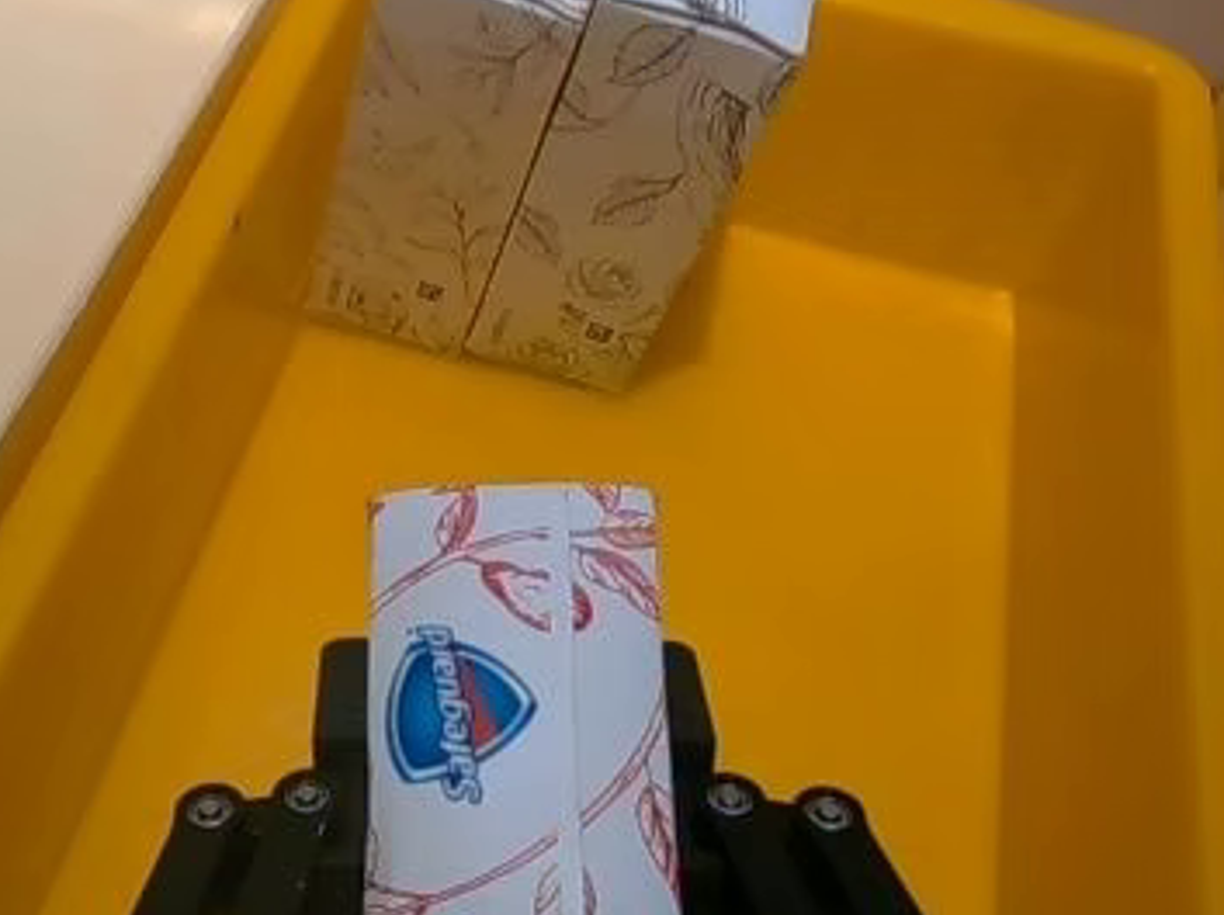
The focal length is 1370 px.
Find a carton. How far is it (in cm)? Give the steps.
Location: (691, 46)
Edges: (571, 75), (754, 141)
Apparent span = sqrt((754 - 571)**2 + (141 - 75)**2) = 195 px
True span ~ 3.3 cm
Depth = focal length * true span / apparent span = 1370 * 3.3 / 195 = 23.2 cm
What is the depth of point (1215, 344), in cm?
22.9
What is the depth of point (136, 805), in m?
0.240
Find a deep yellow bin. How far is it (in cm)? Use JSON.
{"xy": [931, 421], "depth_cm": 30.1}
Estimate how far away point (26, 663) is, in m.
0.190
